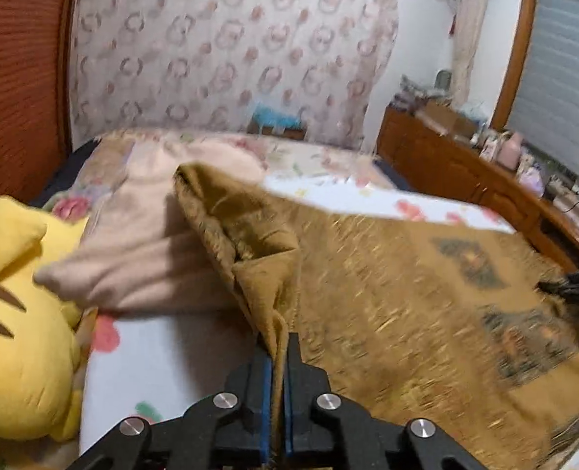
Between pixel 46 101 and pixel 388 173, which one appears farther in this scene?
pixel 388 173

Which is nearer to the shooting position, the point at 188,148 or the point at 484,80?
the point at 188,148

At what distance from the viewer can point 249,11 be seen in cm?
151.2

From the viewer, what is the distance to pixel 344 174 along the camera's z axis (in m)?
1.223

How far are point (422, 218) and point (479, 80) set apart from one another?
6.678 ft

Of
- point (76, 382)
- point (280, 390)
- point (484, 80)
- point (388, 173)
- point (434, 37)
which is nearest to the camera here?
point (280, 390)

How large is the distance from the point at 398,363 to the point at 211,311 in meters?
0.131

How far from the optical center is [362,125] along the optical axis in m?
2.127

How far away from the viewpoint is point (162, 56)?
153.6 centimetres

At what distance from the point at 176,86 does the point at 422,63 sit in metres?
1.793

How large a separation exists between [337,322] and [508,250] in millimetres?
359

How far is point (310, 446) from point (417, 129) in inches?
82.99

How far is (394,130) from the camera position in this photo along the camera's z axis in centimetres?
206.9

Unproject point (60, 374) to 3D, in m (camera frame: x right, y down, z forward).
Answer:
(-0.272, 0.156, 0.253)

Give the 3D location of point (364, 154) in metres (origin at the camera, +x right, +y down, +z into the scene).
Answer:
(0.401, -0.439, 1.564)

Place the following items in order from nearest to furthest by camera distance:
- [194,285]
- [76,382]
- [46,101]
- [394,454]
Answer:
[394,454] < [194,285] < [76,382] < [46,101]

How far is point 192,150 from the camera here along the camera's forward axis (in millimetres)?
325

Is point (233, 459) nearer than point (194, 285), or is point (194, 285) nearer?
point (233, 459)

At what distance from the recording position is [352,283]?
0.237m

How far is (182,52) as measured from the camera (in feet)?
5.119

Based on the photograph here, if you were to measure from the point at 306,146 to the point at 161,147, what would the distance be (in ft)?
3.881

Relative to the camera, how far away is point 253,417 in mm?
67

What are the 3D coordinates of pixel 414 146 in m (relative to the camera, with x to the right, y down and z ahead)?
(0.839, -0.612, 1.873)
